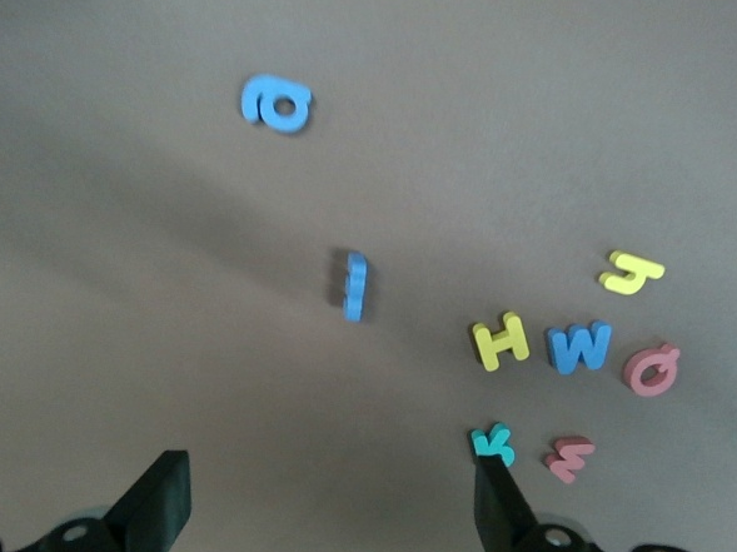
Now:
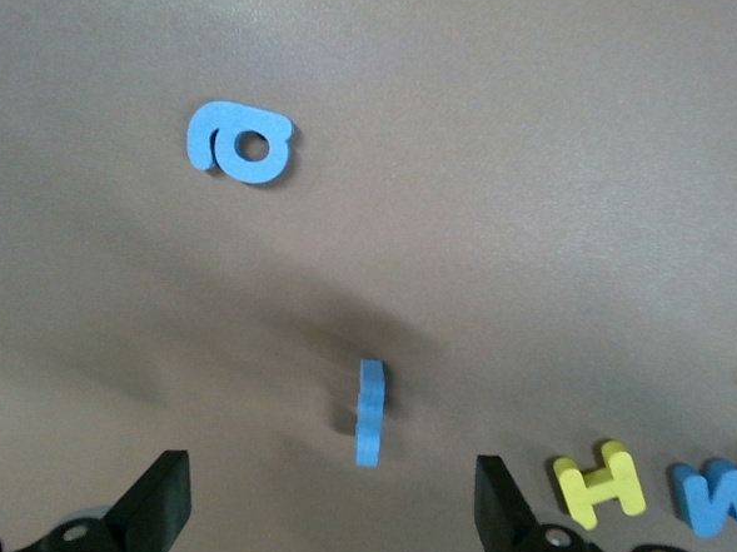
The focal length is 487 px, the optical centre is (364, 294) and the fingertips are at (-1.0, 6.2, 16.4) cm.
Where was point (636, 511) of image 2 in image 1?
[523, 357]
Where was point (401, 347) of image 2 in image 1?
[376, 245]
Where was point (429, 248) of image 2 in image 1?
[396, 178]
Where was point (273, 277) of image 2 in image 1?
[292, 196]
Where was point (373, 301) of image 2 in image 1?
[358, 213]
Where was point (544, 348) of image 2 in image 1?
[468, 248]
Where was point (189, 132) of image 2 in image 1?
[243, 94]
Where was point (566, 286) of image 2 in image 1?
[481, 206]
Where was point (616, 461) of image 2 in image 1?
[511, 323]
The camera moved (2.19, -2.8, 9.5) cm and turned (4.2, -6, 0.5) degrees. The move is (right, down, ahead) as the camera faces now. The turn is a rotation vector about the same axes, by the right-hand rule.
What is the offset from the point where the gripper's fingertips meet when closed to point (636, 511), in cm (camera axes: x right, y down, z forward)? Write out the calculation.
In image 1: (523, 357)
Lens distortion: small
Corrected for the turn = (523, 357) rotated by (-4.2, 6, -0.5) degrees = (585, 395)
Parallax in y = 395 - 511 = -116 px
Pixels from centre = 395 - 294 = 101 px
Depth = (focal length * move down - pixels from centre * move ahead) / parallax = (487 * (-2.8) - 101 * 9.5) / (-116) = (-1363.6 - 959.5) / (-116) = -2323.1 / (-116) = 20.0 cm
Right of the camera ~ 11.3 cm
Down from the camera ~ 9.0 cm
Offset = (right, down, depth) - fingertips = (11.3, 9.0, 20.0) - (-1.0, 6.2, 16.4) = (12.3, 2.8, 3.6) cm
If I closed now, would that point be between the fingertips? no
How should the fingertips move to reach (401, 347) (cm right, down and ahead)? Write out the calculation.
In image 1: (376, 245)
Lens distortion: small
Corrected for the turn = (376, 245) rotated by (-4.2, 6, -0.5) degrees = (427, 280)
Parallax in y = 280 - 347 = -67 px
Pixels from centre = 280 - 294 = -14 px
Depth = (focal length * move down - pixels from centre * move ahead) / parallax = (487 * (-2.8) - (-14) * 9.5) / (-67) = (-1363.6 - (-133)) / (-67) = -1230.6 / (-67) = 18.4 cm
Right of the camera = (x - centre x) * depth / focal length = (401 - 364) * 18.4 / 487 = 1.4 cm
Down from the camera = (y - centre y) * depth / focal length = (347 - 294) * 18.4 / 487 = 2.0 cm
Offset = (right, down, depth) - fingertips = (1.4, 2.0, 18.4) - (-1.0, 6.2, 16.4) = (2.4, -4.2, 2.0) cm
If I closed now, would that point be between the fingertips? no
